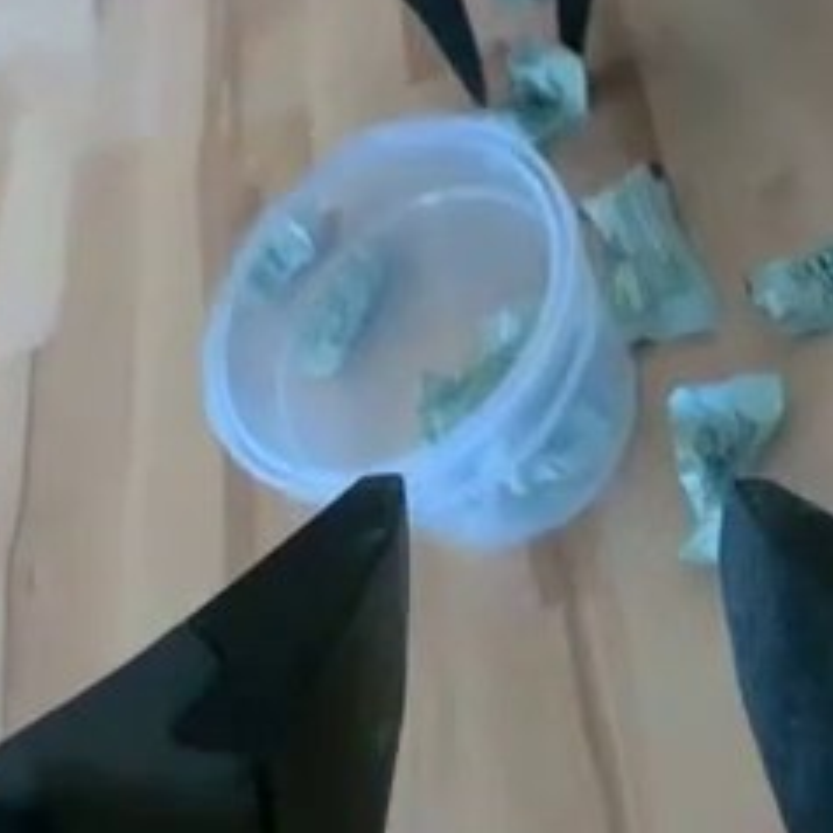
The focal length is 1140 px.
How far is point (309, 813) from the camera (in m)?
0.067
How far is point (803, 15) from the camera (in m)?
0.366
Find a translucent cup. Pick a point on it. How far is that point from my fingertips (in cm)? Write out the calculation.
Where the fingertips would meet: at (570, 528), depth ≈ 11.0 cm
Translucent cup: at (414, 327), depth ≈ 38.3 cm
Forward = object depth − fingertip depth = 38.3 − 11.0 = 27.3 cm
Right of the fingertips ≈ -2.7 cm
Down from the fingertips ≈ -2.0 cm
Total distance = √(forward² + right² + down²) = √(27.3² + (-2.7)² + (-2.0)²) = 27.5 cm
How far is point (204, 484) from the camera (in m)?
0.395
